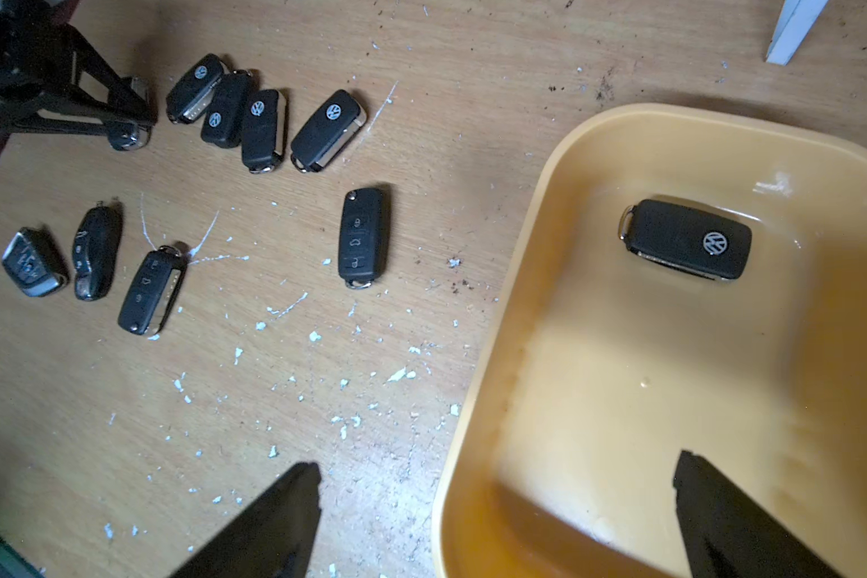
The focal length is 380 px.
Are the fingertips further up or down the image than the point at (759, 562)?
up
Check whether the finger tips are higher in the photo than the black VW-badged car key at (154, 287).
no
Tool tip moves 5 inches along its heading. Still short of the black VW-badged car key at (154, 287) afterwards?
yes
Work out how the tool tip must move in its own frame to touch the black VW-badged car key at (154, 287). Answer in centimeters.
left 27.6 centimeters; down 6.5 centimeters; forward 20.3 centimeters
